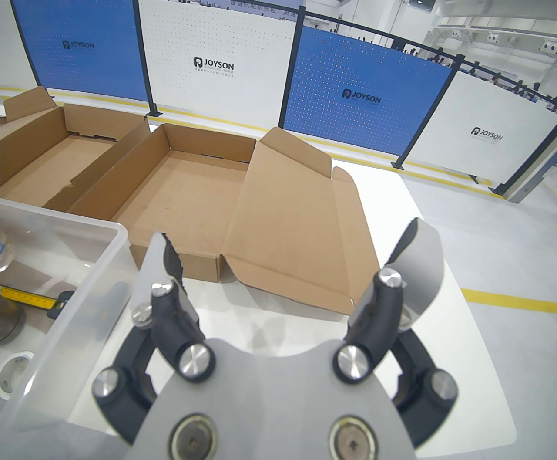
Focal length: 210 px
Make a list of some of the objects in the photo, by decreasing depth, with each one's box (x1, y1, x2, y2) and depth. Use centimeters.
1. white partition panel: [409, 72, 557, 183]; 205.3 cm
2. blue partition panel: [284, 27, 450, 156]; 203.0 cm
3. white partition panel: [140, 0, 295, 129]; 200.3 cm
4. open cardboard box: [68, 124, 379, 314]; 34.8 cm

